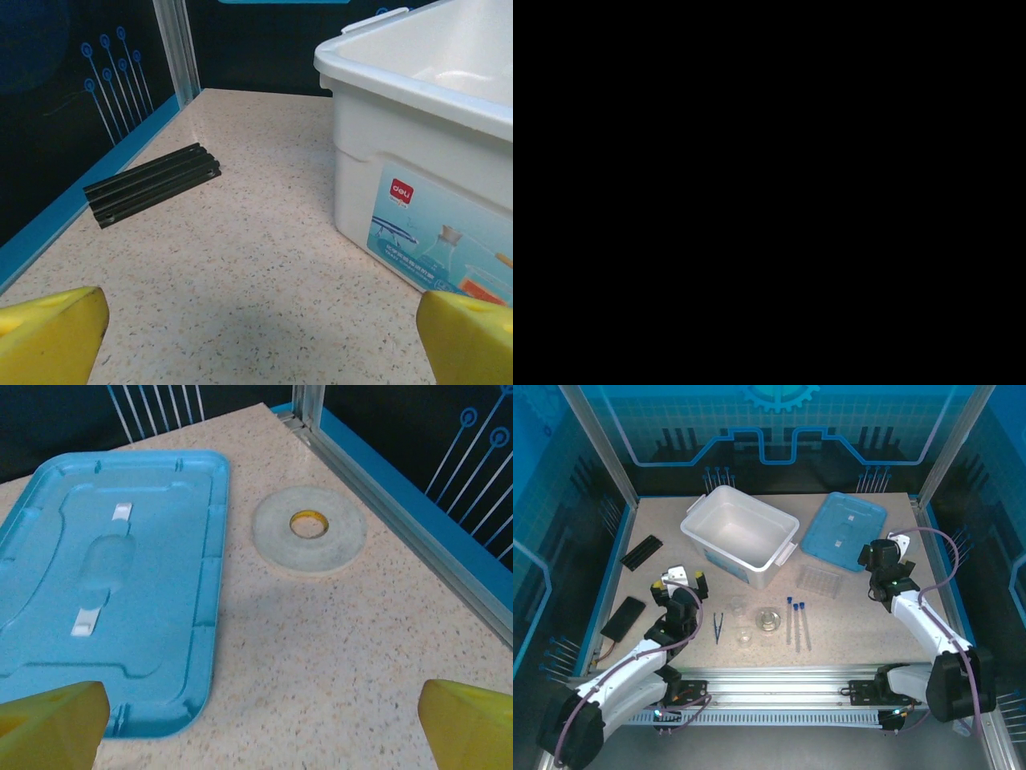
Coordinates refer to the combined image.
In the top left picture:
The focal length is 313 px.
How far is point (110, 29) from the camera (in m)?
0.429
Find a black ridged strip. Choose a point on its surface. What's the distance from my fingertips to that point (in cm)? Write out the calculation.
Where the fingertips would meet: at (260, 306), depth ≈ 9.3 cm
Black ridged strip: at (152, 184), depth ≈ 36.4 cm
Forward = object depth - fingertip depth = 36.4 - 9.3 = 27.1 cm
Right of the fingertips ≈ -12.2 cm
Down from the fingertips ≈ -4.3 cm
Total distance = sqrt(forward^2 + right^2 + down^2) = sqrt(27.1^2 + (-12.2)^2 + (-4.3)^2) = 30.0 cm
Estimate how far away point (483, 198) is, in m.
0.162
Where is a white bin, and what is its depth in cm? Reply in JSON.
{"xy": [417, 161], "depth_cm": 18.4}
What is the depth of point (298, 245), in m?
0.302
